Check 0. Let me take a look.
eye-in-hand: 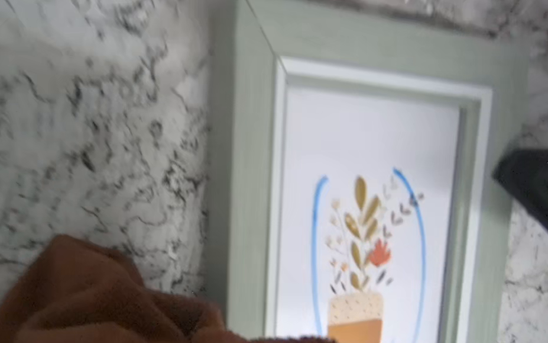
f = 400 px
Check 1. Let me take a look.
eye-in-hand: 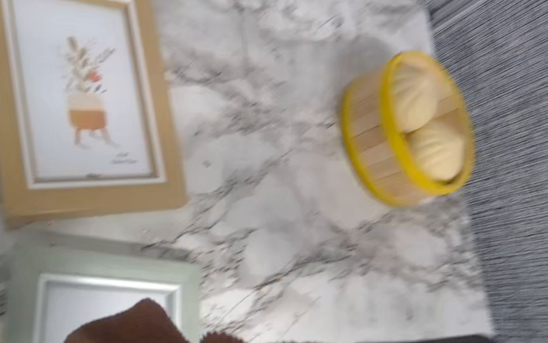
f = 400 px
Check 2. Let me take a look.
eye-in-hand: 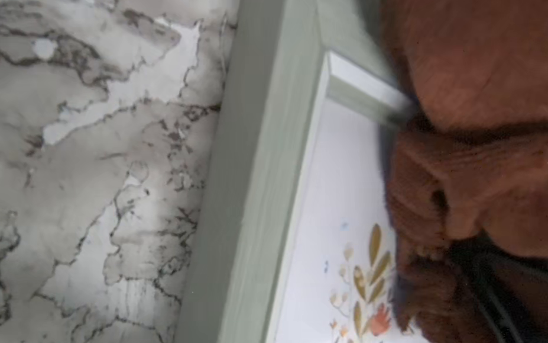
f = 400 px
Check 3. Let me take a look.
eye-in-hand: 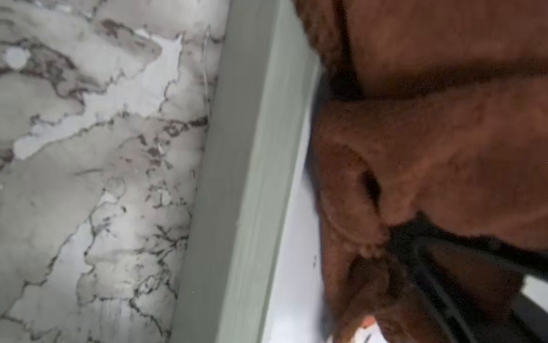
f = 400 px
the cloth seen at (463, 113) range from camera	87 mm
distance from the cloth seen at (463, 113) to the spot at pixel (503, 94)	7 mm
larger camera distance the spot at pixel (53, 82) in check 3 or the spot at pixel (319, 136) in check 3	the spot at pixel (319, 136) in check 3
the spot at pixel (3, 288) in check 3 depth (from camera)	70 mm
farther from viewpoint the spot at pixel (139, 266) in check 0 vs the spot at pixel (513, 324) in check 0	the spot at pixel (513, 324) in check 0
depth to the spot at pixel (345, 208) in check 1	473 mm
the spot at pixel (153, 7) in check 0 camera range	140 mm
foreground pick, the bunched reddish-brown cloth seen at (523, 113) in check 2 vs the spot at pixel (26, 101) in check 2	the spot at pixel (26, 101) in check 2
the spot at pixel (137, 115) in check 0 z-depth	137 mm
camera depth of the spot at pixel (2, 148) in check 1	237 mm
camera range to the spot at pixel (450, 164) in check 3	91 mm
